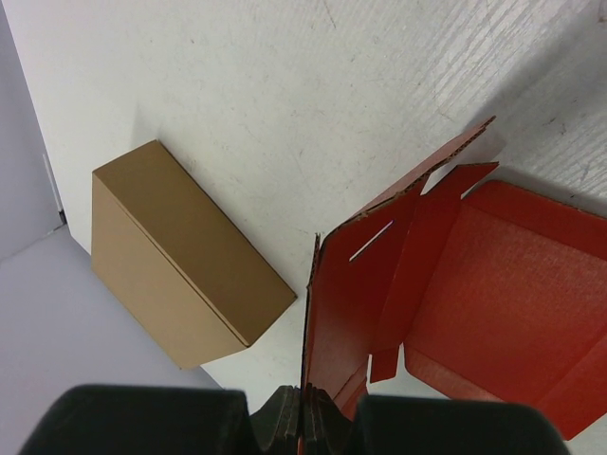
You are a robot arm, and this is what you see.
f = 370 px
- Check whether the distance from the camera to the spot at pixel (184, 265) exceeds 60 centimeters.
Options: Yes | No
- No
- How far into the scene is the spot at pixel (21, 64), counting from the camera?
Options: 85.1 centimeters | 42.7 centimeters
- 42.7 centimeters
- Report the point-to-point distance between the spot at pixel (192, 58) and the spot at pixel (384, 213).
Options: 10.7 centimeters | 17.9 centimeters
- 17.9 centimeters
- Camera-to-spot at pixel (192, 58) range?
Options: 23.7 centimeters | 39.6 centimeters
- 23.7 centimeters
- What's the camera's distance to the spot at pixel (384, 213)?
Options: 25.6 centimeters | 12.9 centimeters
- 12.9 centimeters
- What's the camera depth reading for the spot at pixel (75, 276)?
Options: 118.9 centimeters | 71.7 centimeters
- 71.7 centimeters
